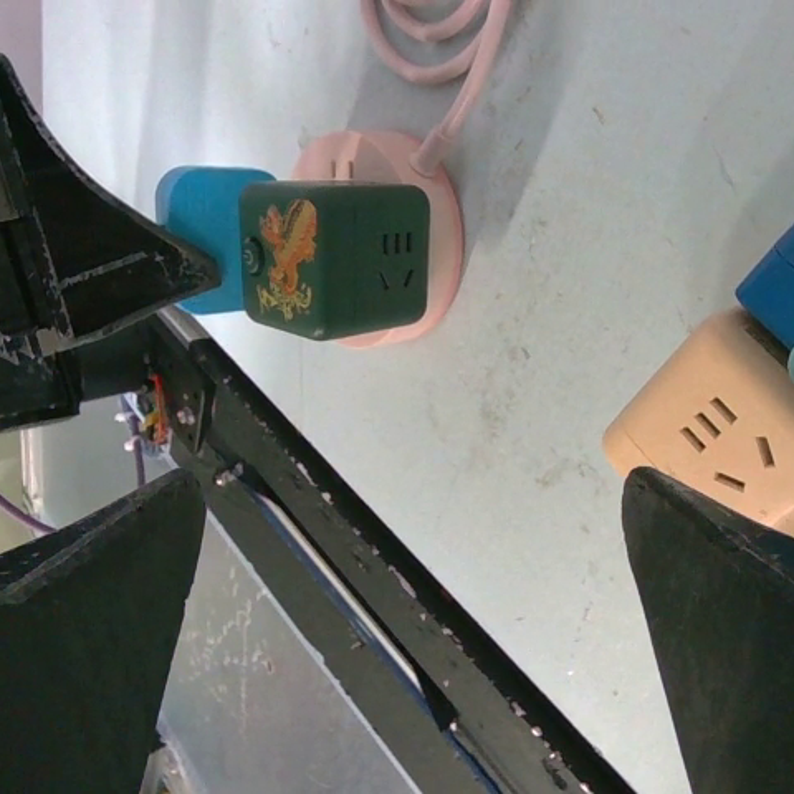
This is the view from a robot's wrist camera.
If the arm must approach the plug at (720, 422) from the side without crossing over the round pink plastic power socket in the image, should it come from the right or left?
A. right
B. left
A. right

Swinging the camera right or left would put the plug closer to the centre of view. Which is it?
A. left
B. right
B. right

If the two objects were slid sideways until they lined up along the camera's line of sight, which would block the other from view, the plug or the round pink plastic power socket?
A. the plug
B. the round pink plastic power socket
A. the plug

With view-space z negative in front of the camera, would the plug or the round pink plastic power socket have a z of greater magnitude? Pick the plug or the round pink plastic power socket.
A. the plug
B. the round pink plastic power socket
B. the round pink plastic power socket

